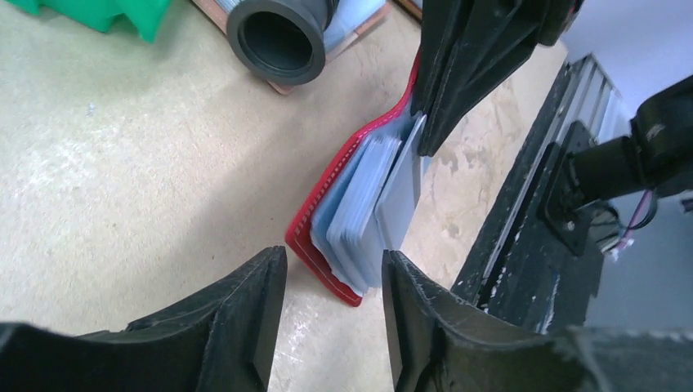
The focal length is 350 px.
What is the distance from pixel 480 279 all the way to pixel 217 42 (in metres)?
0.268

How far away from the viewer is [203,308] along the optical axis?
8.2 cm

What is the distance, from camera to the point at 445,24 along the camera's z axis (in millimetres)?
152

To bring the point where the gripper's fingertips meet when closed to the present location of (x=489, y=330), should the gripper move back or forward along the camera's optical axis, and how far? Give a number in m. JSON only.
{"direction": "back", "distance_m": 0.081}

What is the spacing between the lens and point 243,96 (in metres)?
0.225

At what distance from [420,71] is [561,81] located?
44.9 centimetres

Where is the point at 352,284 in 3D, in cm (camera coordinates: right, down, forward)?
(0.1, 4.7, 18.8)

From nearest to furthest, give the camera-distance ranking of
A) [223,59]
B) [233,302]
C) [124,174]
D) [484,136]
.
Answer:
[233,302] → [124,174] → [223,59] → [484,136]

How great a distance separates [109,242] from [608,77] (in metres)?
0.730

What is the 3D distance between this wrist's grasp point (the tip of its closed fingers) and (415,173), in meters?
0.073

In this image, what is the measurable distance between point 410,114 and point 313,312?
12.6 cm

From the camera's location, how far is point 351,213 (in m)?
0.152

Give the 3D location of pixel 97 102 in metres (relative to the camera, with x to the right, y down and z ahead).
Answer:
(-0.131, -0.049, 0.180)

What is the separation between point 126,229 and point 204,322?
0.418 ft

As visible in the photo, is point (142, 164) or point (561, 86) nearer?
point (142, 164)

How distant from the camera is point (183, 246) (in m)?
0.182

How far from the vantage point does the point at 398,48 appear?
0.325 m

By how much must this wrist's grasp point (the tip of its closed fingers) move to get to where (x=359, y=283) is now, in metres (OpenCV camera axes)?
(0.012, 0.022, 0.040)

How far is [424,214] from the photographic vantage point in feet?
0.926

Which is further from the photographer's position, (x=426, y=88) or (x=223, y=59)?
(x=223, y=59)

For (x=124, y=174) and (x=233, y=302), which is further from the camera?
(x=124, y=174)

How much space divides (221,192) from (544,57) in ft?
1.633

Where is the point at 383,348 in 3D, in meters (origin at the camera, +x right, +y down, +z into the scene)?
(0.021, 0.098, 0.228)

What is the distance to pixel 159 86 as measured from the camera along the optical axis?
0.654 feet

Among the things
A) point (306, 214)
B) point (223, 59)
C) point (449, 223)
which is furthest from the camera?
point (449, 223)

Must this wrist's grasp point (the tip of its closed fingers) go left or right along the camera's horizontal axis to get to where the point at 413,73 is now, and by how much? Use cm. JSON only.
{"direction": "right", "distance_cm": 3.8}

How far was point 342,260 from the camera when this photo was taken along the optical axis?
0.533ft
